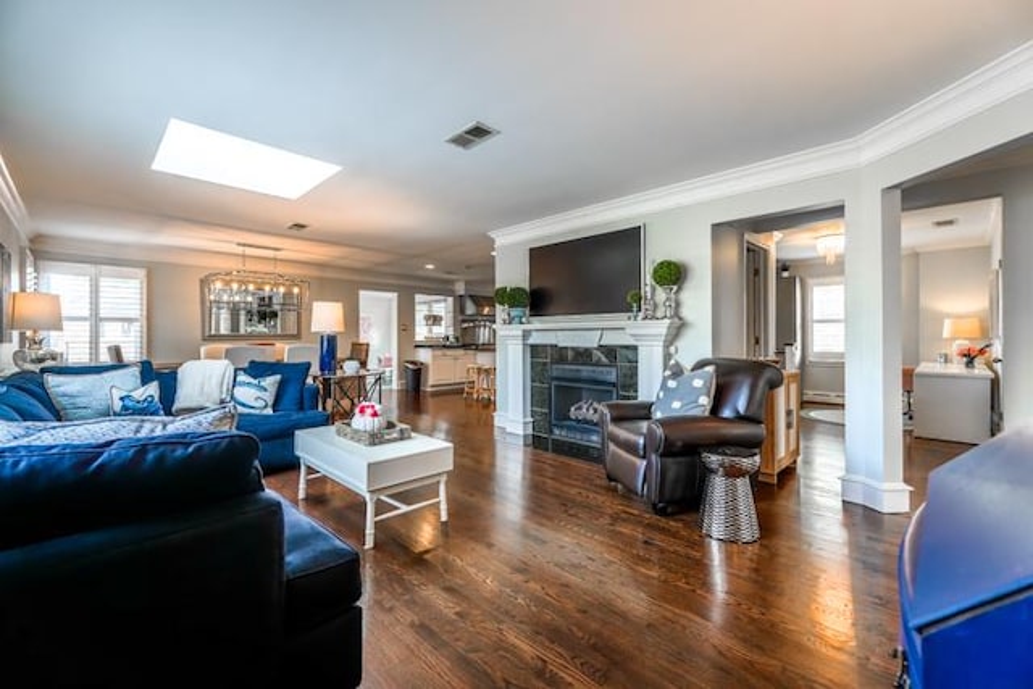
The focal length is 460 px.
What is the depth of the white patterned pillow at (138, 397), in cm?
335.4
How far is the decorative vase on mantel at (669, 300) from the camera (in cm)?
407.8
